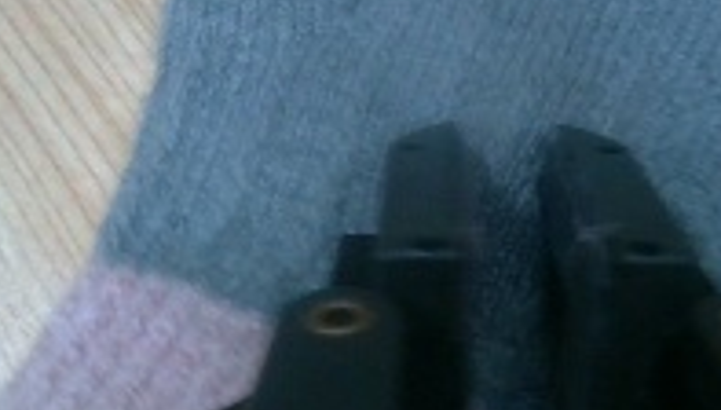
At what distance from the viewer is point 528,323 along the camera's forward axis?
0.286ft

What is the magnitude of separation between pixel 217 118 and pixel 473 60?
0.032 meters

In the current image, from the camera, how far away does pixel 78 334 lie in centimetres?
9.5

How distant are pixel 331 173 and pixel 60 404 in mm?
39

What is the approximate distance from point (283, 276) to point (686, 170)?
0.162ft

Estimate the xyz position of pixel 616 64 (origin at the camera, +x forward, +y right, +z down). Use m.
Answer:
(0.097, 0.032, -0.018)

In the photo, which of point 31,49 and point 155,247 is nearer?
point 155,247

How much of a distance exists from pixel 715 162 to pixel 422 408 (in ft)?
0.163

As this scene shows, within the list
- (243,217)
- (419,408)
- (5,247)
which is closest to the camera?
(419,408)

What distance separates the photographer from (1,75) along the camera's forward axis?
12.7 cm

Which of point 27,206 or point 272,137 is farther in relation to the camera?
point 27,206

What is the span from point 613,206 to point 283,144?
3.9cm

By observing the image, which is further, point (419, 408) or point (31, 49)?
point (31, 49)

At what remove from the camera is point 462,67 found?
3.83 inches

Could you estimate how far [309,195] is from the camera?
92 millimetres

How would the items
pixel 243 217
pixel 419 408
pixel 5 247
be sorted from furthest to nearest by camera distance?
pixel 5 247
pixel 243 217
pixel 419 408

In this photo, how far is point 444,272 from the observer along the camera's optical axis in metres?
0.071

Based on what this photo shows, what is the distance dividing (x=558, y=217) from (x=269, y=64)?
0.040 m

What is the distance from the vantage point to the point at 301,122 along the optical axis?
0.095 m

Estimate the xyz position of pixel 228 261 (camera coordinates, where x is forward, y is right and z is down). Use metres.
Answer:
(0.089, -0.014, 0.006)

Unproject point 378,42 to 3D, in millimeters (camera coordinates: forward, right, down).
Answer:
(99, 2, -20)

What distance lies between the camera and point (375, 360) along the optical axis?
6.4 centimetres

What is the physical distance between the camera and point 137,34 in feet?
0.422
